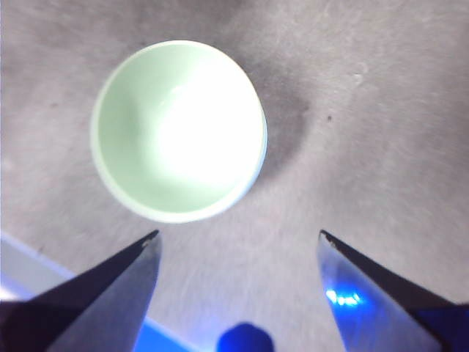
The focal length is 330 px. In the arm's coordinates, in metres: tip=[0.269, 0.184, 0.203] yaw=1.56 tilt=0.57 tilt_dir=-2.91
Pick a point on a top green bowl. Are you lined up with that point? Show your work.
Top green bowl: pixel (177, 131)
Going straight down, the gripper lands at: (268, 236)
Offset right in the picture ≈ -0.090 m
Offset up in the picture ≈ 0.103 m
Picture right, in the arm's axes = (cos(yaw), sin(yaw)) = (cos(1.56), sin(1.56)) = (0.011, 1.000)
Picture up, in the arm's axes = (-sin(yaw), cos(yaw)) = (-1.000, 0.011)
Move = offset right × picture right + offset up × picture up = -0.090 × (0.011, 1.000) + 0.103 × (-1.000, 0.011) = (-0.104, -0.089) m
New position = tip + move = (0.269, 0.184) + (-0.104, -0.089) = (0.165, 0.095) m
Distance to move = √((-0.104)² + (-0.089)²) = 0.137 m
Lined up (within 0.02 m)? 0.137 ≥ 0.02, so no
